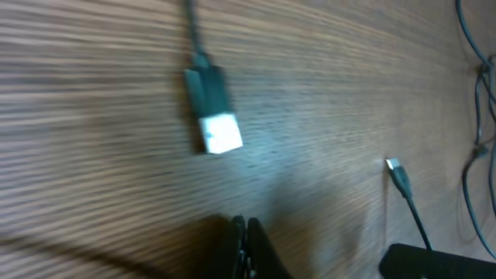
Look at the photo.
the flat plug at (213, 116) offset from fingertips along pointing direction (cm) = 1.0
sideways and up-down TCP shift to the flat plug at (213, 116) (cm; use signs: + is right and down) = -1.1, -4.2
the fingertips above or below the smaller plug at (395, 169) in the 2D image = below
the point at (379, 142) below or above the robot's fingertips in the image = above
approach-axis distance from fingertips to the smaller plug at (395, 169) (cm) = 8.0
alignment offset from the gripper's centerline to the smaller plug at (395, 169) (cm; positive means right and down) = 10.5, 2.4
